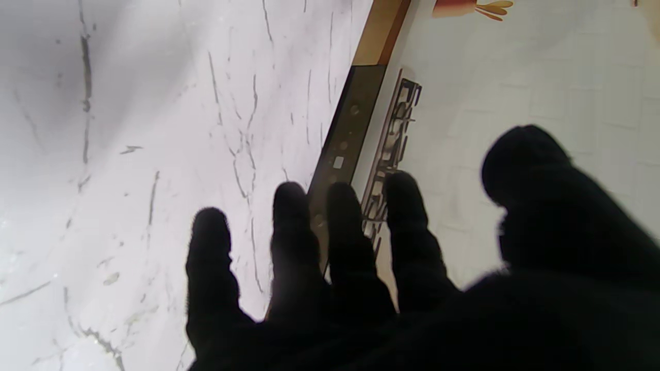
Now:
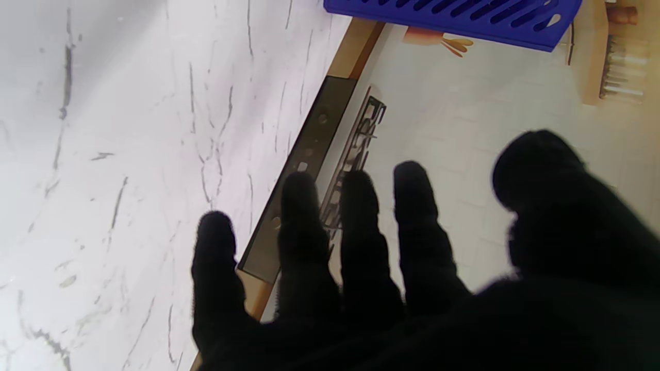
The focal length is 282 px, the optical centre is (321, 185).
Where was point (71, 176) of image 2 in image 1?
[102, 171]
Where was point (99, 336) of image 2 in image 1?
[150, 334]
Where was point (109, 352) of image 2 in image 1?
[161, 350]
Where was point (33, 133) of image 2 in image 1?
[58, 126]
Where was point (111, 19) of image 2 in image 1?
[123, 7]
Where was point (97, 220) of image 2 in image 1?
[133, 216]
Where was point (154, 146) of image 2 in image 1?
[183, 140]
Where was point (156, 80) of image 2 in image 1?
[177, 70]
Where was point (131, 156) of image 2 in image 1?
[161, 150]
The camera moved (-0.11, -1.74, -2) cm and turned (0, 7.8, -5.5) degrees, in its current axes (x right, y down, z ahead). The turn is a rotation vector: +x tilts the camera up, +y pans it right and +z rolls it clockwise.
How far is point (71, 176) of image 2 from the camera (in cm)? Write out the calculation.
Same point in image 1: (102, 171)
Lens distortion: small
Corrected for the turn = (102, 171) rotated by (0, -7.8, 5.5) degrees = (36, 144)
Shift in x = 36 - 71 = -35 px
Pixels from centre = 36 - 321 = -285 px
Depth = (focal length · move right - pixels from centre · move ahead) / shift = (282 · (-0.11) - (-285) · (-2)) / (-35) = (-31.02 - 570) / (-35) = -601.02 / (-35) = 17.2 cm
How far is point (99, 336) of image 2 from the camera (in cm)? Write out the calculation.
Same point in image 1: (150, 334)
Lens distortion: small
Corrected for the turn = (150, 334) rotated by (0, -7.8, 5.5) degrees = (77, 329)
Shift in x = 77 - 99 = -22 px
Pixels from centre = 77 - 321 = -244 px
Depth = (focal length · move right - pixels from centre · move ahead) / shift = (282 · (-0.11) - (-244) · (-2)) / (-22) = (-31.02 - 488) / (-22) = -519.02 / (-22) = 23.6 cm
